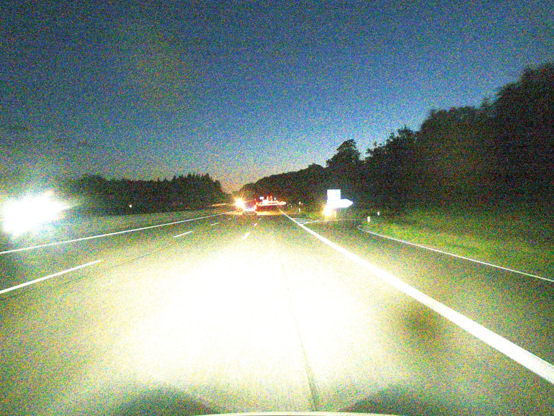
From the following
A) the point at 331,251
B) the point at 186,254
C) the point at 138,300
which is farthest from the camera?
the point at 331,251

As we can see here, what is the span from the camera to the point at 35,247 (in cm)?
2018

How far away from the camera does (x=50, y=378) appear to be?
494 centimetres

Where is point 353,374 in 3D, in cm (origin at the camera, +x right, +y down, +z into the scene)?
(71, 146, 517)

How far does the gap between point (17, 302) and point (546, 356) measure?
757 centimetres

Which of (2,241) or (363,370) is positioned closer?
(363,370)

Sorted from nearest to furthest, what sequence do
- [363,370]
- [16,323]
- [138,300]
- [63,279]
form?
[363,370] < [16,323] < [138,300] < [63,279]

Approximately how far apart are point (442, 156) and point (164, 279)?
3780 centimetres

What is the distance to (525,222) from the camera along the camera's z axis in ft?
82.0

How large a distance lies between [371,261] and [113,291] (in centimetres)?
855

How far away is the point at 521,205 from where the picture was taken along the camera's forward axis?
2706 cm

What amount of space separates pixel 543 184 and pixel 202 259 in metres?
18.9

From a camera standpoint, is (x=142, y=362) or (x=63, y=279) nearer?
(x=142, y=362)

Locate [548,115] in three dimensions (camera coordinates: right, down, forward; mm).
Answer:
(13065, -4208, 26836)

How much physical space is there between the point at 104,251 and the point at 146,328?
40.9ft

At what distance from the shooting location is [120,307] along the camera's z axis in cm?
848

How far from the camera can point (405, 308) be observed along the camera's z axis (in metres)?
8.71

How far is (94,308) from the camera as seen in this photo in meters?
8.33

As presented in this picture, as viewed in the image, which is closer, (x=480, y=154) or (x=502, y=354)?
(x=502, y=354)

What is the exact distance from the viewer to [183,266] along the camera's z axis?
14.5 meters

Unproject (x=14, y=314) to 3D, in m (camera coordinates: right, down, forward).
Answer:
(-3.64, 1.41, 7.76)

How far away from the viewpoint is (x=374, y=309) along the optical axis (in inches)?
335

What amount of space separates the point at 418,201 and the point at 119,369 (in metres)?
45.0
